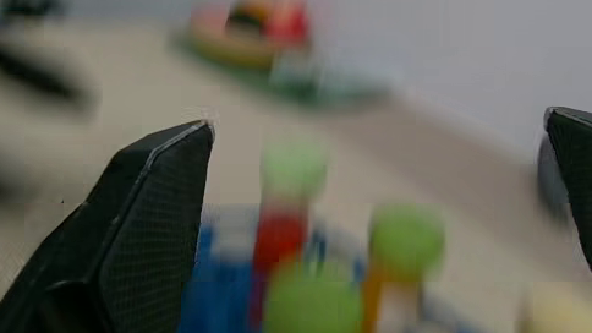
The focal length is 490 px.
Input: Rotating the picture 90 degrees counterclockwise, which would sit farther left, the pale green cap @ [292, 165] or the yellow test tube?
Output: the pale green cap
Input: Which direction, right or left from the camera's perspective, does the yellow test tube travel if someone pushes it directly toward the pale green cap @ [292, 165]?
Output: left
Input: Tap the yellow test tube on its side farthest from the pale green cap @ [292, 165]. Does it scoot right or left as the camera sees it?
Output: left
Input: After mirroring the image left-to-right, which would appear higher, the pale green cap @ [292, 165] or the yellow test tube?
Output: the pale green cap
